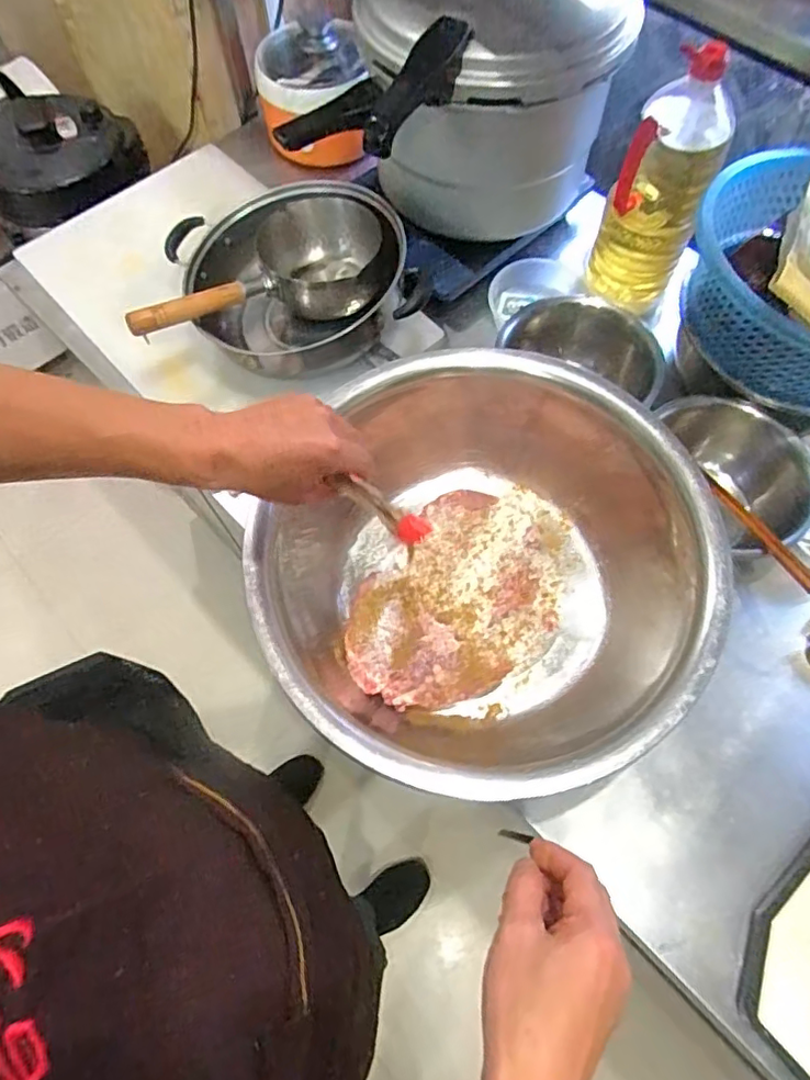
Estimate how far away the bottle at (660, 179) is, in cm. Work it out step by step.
Endpoints: (719, 40), (613, 305)
Actual size ≈ 34.4 cm
Apparent size = √((719 − 613)² + (305 − 40)²) = 285 px
Focal length ≈ 610 px
Distance from the camera = focal length × actual size / apparent size = 610 × 34.4 / 285 = 73.6 cm
